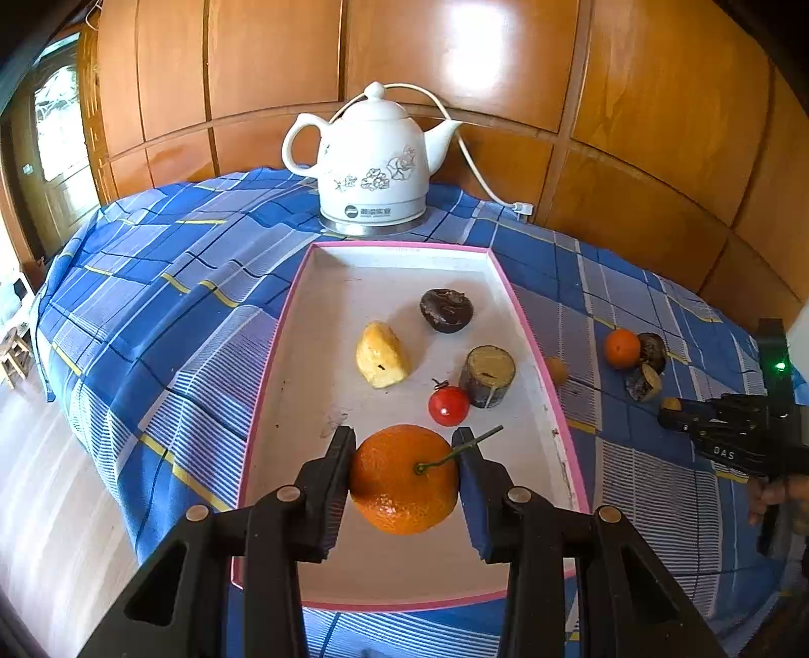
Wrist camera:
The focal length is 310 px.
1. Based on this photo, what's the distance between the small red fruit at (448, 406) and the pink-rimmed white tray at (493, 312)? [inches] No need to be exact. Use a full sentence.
Measured point to point, the small red fruit at (448, 406) and the pink-rimmed white tray are 5 inches apart.
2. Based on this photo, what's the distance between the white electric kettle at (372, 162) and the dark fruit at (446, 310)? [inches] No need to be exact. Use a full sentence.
Measured point to point, the white electric kettle and the dark fruit at (446, 310) are 8 inches apart.
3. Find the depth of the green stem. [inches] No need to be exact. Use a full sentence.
The image puts the green stem at a depth of 4 inches.
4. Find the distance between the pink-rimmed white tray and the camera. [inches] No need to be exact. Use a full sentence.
The camera sees the pink-rimmed white tray at a depth of 11 inches.
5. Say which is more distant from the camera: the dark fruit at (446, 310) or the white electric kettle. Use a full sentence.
Between the dark fruit at (446, 310) and the white electric kettle, the one lying at greater depth is the white electric kettle.
